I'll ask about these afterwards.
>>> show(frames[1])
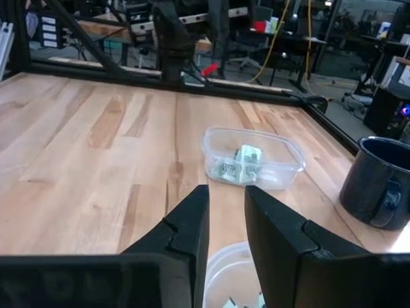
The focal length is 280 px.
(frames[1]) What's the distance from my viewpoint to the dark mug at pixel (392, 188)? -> 12.6 in.
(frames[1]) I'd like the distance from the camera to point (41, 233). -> 10.4 in.
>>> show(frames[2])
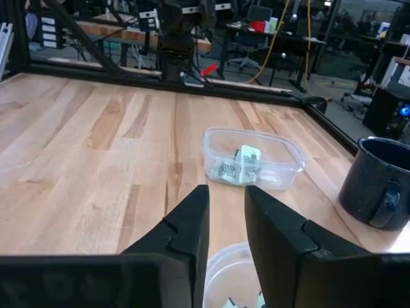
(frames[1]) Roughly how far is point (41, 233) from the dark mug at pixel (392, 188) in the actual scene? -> 14.9 in.
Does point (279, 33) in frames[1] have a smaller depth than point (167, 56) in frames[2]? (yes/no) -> No.
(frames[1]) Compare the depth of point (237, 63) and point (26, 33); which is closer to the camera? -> Point (26, 33).
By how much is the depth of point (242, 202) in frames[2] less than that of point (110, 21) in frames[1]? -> 48.3 in.
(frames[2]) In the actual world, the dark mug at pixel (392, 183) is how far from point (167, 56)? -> 22.1 in.
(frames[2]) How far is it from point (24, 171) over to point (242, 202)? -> 10.8 in.
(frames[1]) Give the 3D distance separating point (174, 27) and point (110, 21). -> 57.0 in.
